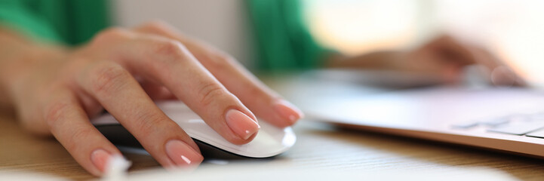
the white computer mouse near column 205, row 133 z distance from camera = 29 cm
